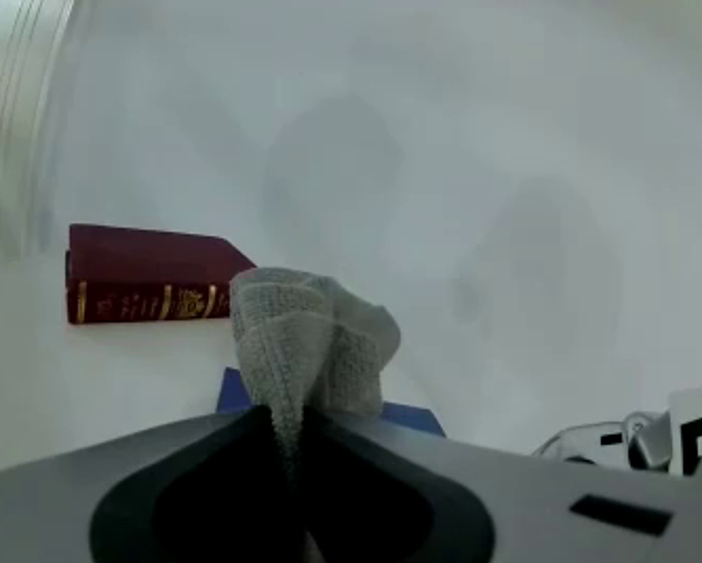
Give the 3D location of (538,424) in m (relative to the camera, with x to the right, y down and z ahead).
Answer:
(0.363, 0.273, 0.573)

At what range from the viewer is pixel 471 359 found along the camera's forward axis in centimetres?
56.5

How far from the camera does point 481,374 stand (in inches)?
22.34

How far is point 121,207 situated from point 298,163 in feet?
1.412

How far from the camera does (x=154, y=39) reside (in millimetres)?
478

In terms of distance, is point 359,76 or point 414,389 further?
point 414,389

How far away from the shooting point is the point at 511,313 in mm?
536

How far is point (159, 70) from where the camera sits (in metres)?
0.497

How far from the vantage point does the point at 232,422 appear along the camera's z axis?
8.7cm

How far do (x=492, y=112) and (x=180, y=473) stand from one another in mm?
575

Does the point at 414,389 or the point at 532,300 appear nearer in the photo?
the point at 532,300

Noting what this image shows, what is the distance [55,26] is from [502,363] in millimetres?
1364

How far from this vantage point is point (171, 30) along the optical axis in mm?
472

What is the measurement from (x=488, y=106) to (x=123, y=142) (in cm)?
72.7

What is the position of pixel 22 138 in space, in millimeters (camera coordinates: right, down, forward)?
(-959, -417, 572)

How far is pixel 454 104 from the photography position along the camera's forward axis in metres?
0.469

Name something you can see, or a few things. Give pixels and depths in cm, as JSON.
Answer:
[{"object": "cloth", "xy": [313, 340], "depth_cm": 10.9}]
